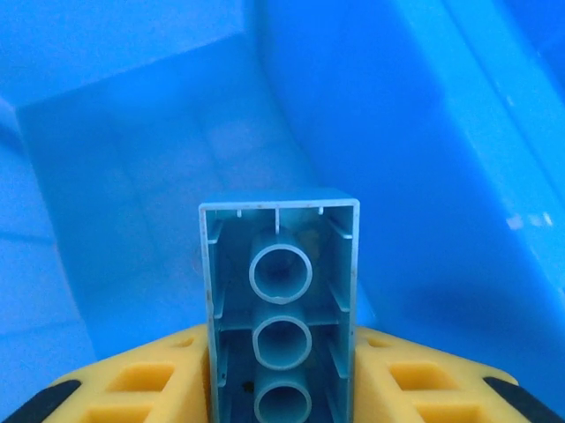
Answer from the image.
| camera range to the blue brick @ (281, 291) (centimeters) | 8.0 |
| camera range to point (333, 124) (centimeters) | 12.4 |
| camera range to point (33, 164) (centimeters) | 16.6 |
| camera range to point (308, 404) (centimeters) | 8.2 |
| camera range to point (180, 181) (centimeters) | 16.9 |
